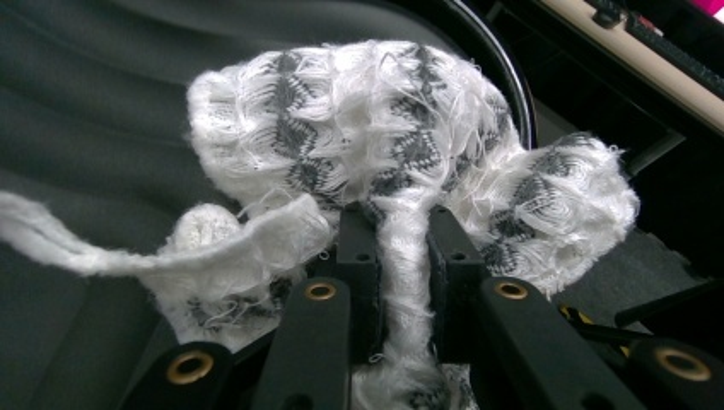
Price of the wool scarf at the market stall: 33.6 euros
If I drew a straight line from the spot at x=175, y=274 to the spot at x=432, y=87, how long would it be (meters)? 0.083 m
Quick check: how far is the spot at x=316, y=221 from the cloth at x=400, y=144 (meters)? 0.029 m
Estimate the distance from the camera to the cloth at x=400, y=144. (Unit: meters) 0.092 m
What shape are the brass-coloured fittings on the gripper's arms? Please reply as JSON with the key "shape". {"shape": "round"}
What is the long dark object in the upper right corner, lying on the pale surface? Probably a keyboard
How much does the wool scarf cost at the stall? 33.6 euros
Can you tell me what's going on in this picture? A black gripper is pinching a fluffy knitted fabric item above a dark, ridged seat, with a desk edge in the background.
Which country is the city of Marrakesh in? Morocco
